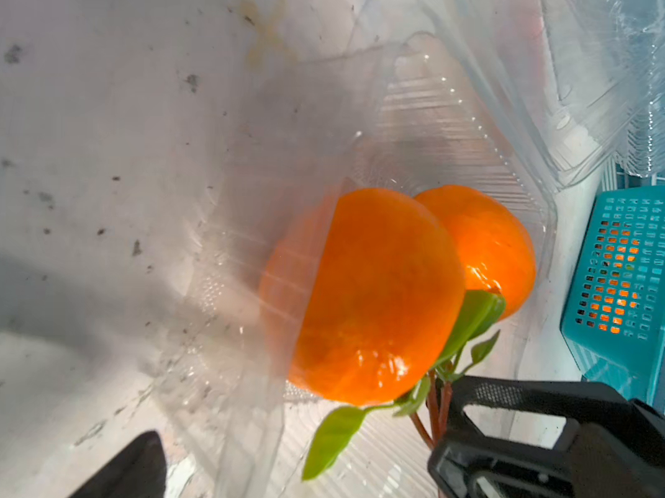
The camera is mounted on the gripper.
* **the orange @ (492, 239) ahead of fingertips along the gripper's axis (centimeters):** 7.7
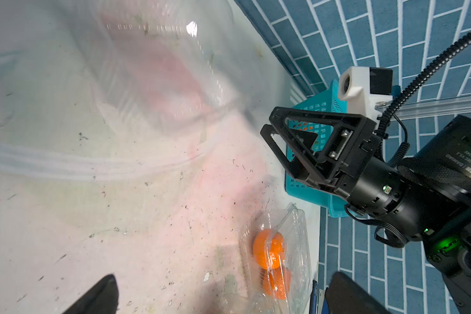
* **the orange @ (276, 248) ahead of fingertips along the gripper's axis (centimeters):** 18.8
